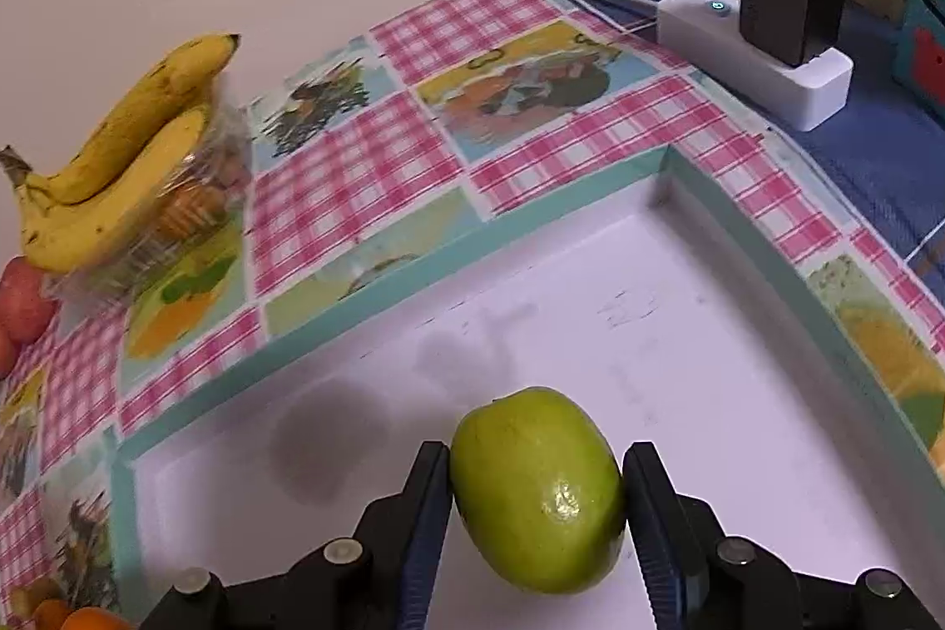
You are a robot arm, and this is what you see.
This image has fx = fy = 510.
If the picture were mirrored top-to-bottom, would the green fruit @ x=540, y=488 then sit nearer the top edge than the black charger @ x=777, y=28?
Yes.

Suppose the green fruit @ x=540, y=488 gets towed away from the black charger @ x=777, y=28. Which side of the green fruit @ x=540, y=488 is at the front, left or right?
Left.

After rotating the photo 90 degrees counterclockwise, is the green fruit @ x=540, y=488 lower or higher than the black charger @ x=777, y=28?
Lower.

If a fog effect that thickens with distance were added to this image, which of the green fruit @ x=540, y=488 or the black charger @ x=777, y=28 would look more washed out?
The black charger.

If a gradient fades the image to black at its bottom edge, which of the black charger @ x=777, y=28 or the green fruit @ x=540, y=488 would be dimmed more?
The green fruit.

